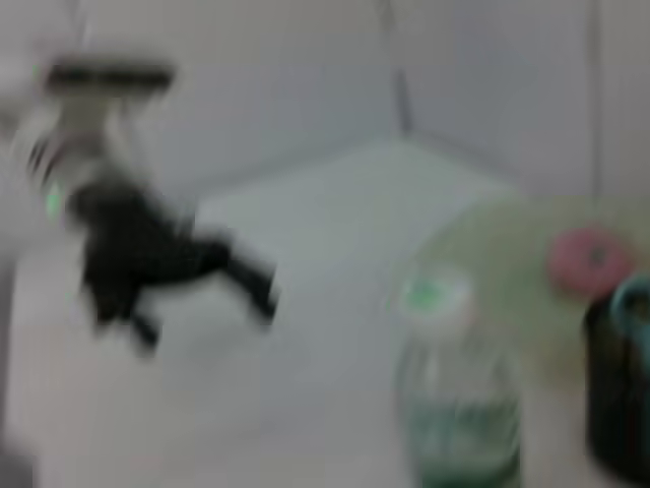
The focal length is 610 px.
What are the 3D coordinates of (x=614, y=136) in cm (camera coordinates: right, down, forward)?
(26.5, -10.2, 58.1)

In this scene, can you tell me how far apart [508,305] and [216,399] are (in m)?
0.275

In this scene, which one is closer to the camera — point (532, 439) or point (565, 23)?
point (532, 439)

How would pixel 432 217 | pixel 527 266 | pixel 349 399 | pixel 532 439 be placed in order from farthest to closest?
pixel 432 217
pixel 527 266
pixel 349 399
pixel 532 439

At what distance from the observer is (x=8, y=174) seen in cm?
75.1

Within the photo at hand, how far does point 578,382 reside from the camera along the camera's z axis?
1.531ft

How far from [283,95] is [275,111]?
25 mm

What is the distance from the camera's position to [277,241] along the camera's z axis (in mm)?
807

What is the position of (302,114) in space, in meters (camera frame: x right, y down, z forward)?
(-0.043, -0.189, 0.888)

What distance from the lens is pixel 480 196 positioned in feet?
2.576

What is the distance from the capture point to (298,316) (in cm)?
63.3

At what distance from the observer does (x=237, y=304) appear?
681 millimetres

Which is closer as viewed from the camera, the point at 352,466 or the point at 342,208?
the point at 352,466

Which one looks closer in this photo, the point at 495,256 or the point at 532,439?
the point at 532,439

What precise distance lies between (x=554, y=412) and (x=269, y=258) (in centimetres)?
41.2

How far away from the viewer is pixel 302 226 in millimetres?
834

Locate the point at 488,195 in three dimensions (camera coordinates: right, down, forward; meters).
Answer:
(0.199, -0.063, 0.783)

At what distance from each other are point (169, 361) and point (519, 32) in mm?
482

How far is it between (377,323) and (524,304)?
0.449 ft

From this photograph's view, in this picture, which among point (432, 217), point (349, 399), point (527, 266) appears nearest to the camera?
point (349, 399)

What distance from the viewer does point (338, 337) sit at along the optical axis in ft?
1.923

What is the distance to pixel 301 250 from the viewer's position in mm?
770

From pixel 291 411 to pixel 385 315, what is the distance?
0.146 m
